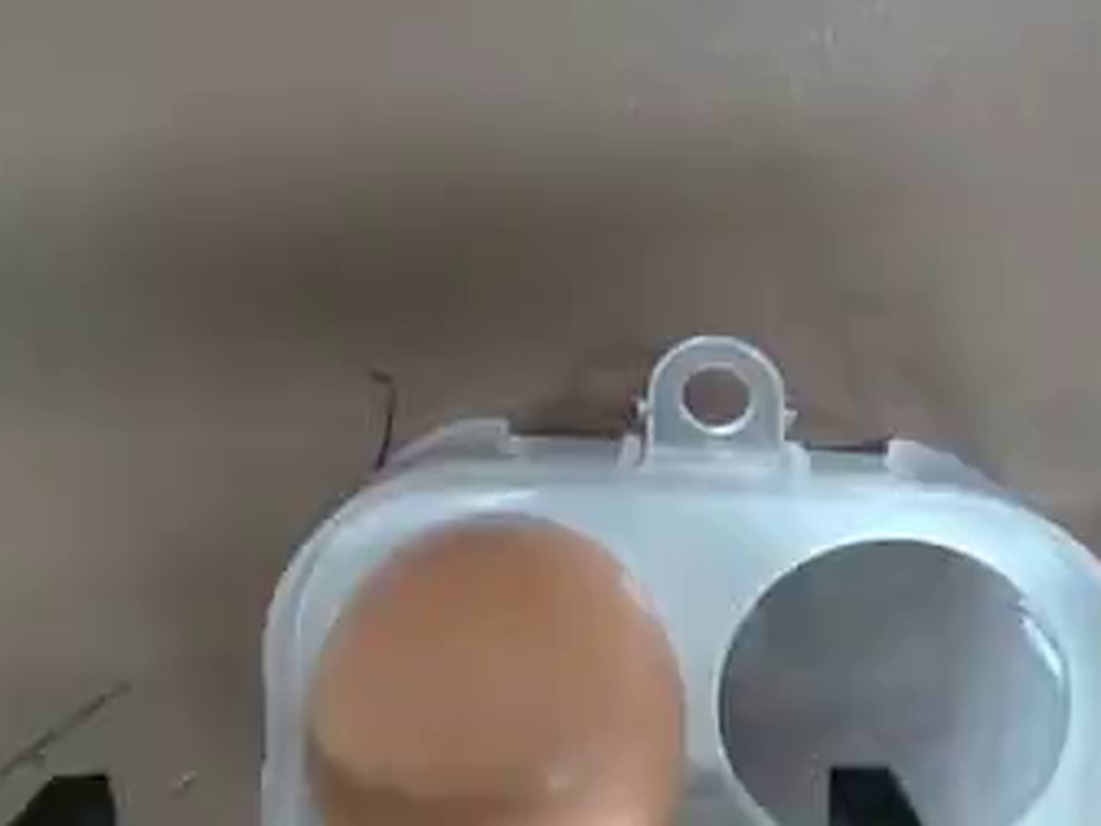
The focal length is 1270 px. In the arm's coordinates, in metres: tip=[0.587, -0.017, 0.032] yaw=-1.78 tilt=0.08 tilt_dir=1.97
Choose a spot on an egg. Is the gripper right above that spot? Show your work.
Egg: at (494, 693)
Spot straight below the gripper: (483, 784)
Offset right in the picture: about 0.004 m
Offset up in the picture: about 0.022 m
Picture right, in the arm's axes = (cos(yaw), sin(yaw)) = (cos(-1.78), sin(-1.78)) = (-0.208, -0.978)
Picture up, in the arm's axes = (-sin(yaw), cos(yaw)) = (0.978, -0.208)
Move = offset right * picture right + offset up * picture up = 0.004 * (-0.208, -0.978) + 0.022 * (0.978, -0.208) = (0.021, -0.008) m
Goal = tip + move = (0.587, -0.017) + (0.021, -0.008) = (0.608, -0.025) m
Length of the move = sqrt(0.021^2 + (-0.008)^2) = 0.022 m
Lined up (within 0.02 m)? 0.022 >= 0.02, so no
